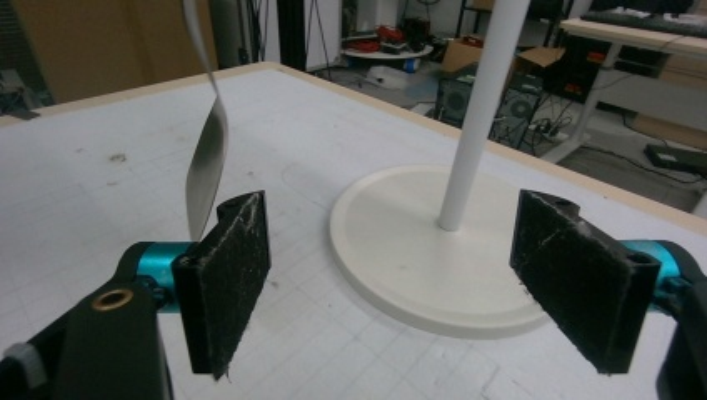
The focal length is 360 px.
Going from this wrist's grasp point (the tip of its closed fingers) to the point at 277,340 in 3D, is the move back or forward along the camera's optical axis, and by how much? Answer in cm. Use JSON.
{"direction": "forward", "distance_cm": 11.9}

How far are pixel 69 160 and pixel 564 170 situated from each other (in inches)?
23.07

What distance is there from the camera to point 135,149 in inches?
16.70

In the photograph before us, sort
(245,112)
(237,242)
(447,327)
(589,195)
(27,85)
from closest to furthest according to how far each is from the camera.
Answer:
(237,242)
(447,327)
(589,195)
(245,112)
(27,85)

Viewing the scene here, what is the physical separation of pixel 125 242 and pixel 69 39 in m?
1.358

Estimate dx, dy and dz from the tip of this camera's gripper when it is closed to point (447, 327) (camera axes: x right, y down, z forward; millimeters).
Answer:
(53, 74, 122)

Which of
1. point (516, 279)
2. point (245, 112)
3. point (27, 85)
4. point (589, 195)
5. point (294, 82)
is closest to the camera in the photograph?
point (516, 279)

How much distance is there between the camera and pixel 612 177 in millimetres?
1641

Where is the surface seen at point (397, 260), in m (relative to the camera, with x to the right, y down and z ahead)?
(0.035, 0.046, 0.277)

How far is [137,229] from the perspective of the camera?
1.025 feet

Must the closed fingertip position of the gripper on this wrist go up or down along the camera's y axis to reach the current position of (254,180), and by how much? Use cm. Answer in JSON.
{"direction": "up", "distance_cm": 2.9}

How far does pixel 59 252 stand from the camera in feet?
0.942

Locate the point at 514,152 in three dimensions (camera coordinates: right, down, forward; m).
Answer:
(0.222, -0.066, 0.494)

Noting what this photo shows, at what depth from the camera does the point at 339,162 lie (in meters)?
0.418

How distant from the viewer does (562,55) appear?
233.3cm

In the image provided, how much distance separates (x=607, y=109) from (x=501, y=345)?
2648mm

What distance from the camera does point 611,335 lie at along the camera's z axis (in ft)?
0.223

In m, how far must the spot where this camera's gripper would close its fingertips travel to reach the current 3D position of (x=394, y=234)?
0.192

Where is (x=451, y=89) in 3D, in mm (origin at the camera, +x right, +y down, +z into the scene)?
(440, -498, 1609)

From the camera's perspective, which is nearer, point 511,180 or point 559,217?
point 559,217

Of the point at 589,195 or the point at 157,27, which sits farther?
the point at 157,27

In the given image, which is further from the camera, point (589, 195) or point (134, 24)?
point (134, 24)

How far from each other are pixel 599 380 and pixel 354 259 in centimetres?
17.2

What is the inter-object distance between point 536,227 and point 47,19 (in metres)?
1.627

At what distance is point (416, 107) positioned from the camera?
2.180m

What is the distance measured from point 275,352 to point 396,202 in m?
0.171

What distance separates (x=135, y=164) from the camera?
0.399 metres
